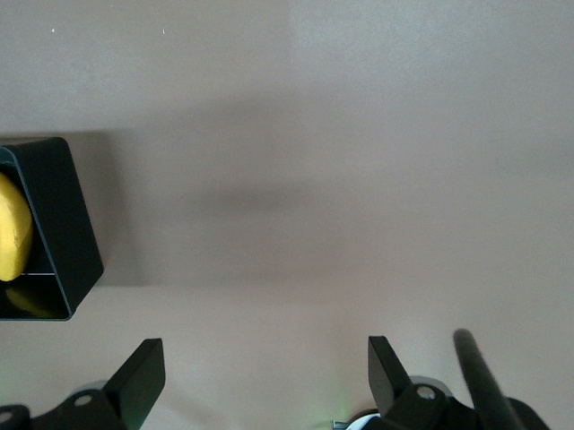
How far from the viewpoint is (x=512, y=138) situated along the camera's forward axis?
0.435m

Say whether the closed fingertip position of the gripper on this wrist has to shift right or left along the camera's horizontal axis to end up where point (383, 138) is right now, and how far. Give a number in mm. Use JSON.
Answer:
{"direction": "right", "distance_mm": 132}

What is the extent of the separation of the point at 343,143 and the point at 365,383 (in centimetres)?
43.4

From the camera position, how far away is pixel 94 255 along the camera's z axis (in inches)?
20.60

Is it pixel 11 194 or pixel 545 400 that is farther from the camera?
pixel 545 400

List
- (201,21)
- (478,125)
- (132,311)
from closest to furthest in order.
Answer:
1. (201,21)
2. (478,125)
3. (132,311)

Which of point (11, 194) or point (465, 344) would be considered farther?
point (11, 194)

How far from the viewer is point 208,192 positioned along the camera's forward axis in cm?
48.9

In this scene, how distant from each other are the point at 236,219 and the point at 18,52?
344 millimetres

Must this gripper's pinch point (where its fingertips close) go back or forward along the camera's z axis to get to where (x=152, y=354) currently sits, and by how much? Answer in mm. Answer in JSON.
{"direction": "back", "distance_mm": 27}

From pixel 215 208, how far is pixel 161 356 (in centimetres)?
36.1

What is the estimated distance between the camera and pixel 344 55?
1.343 ft

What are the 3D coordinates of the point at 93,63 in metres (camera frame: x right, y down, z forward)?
(-0.244, -0.192, 0.430)

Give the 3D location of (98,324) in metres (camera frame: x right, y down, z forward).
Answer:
(-0.335, 0.190, 0.603)

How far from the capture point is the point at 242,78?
0.426 m

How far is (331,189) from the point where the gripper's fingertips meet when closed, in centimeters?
33.5

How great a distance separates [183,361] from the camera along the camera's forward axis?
2.051ft

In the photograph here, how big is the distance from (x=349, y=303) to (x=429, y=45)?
0.375 m

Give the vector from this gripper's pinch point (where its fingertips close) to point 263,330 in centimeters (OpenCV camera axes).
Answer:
(-3.3, 13.2, 41.9)

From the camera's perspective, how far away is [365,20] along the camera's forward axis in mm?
393

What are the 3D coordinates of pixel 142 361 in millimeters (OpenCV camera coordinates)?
(-54, 54, 127)

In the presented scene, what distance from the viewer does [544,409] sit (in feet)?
2.023

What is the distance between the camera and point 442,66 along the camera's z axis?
1.336 ft

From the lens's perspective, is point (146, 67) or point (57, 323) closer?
point (146, 67)

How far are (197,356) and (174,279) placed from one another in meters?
0.164

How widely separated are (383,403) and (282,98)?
0.379 m

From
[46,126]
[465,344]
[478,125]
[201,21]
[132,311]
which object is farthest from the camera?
[132,311]
